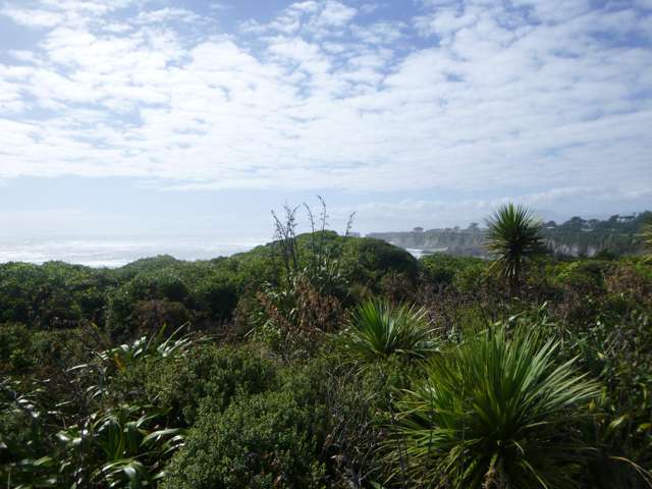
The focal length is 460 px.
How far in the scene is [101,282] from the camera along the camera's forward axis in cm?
1095

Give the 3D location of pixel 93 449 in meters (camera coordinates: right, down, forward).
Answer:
(-1.68, 1.48, 3.32)

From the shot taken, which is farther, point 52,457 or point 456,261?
point 456,261

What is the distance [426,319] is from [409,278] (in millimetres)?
6606

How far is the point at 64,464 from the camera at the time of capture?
306 cm

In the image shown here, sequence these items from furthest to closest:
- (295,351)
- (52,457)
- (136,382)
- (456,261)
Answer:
1. (456,261)
2. (295,351)
3. (136,382)
4. (52,457)

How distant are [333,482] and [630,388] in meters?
2.52

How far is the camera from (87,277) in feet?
36.7

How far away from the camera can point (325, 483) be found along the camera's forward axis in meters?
2.87

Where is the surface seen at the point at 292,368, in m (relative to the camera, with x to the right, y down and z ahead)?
(-0.31, 1.17, 4.34)

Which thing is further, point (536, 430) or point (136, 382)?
point (136, 382)

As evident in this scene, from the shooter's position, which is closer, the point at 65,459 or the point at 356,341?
the point at 65,459

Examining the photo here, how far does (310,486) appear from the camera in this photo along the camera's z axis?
2676 millimetres

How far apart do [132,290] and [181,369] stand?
644cm

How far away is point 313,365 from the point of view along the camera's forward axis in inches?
160

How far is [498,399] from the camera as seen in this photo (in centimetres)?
312

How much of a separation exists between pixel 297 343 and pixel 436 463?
272 cm

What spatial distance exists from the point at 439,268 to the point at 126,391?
492 inches

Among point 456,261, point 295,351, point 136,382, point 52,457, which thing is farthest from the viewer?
point 456,261

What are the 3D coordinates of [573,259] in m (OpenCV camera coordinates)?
(10.33, 0.62, 19.22)

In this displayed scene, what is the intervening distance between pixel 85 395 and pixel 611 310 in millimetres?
6921

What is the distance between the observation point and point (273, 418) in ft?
9.98

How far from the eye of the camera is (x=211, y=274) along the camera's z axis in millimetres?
12430
